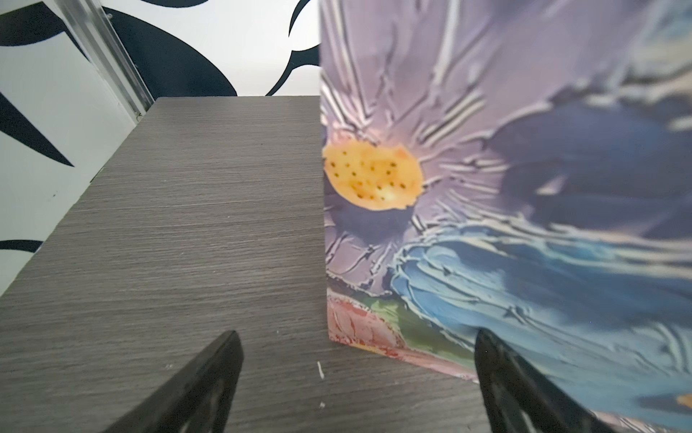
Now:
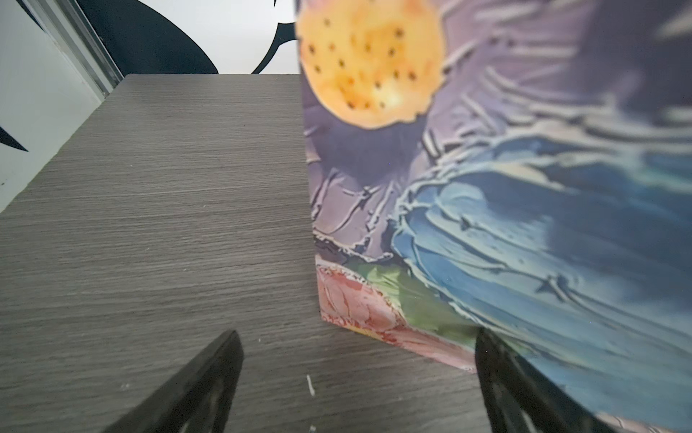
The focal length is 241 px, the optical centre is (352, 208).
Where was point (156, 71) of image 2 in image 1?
[181, 93]
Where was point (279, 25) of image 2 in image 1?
[293, 52]
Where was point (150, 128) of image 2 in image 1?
[179, 146]
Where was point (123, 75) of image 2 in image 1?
[154, 97]
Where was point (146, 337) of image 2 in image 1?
[184, 327]
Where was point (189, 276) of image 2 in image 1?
[217, 277]
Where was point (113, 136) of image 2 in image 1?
[148, 154]
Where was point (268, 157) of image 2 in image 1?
[283, 173]
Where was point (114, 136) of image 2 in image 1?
[149, 154]
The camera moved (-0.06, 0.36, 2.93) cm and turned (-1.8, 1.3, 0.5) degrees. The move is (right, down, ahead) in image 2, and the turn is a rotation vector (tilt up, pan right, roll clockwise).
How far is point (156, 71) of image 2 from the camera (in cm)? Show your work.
In image 1: (181, 93)
Lens distortion: small, but non-square pixels can throw off triangulation
Depth by eye ≈ 37.7 cm
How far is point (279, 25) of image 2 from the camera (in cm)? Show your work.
In image 1: (293, 52)
Lens distortion: small, but non-square pixels can throw off triangulation
Depth by eye ≈ 35.6 cm
